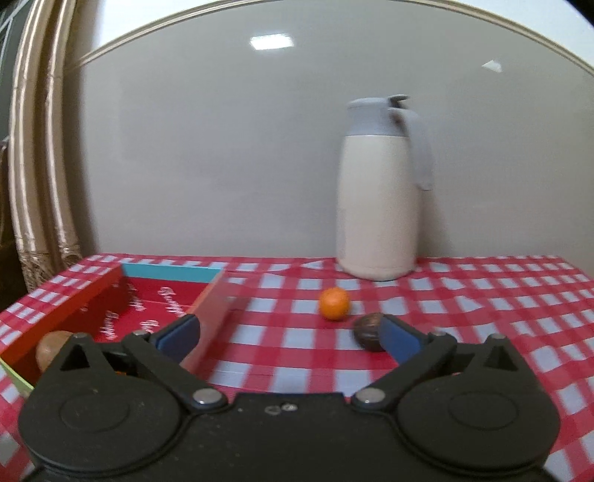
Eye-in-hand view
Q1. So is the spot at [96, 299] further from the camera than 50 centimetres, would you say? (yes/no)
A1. no

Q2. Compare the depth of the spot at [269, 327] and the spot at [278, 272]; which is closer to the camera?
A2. the spot at [269, 327]

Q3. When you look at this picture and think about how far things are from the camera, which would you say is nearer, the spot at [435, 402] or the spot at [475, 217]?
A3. the spot at [435, 402]

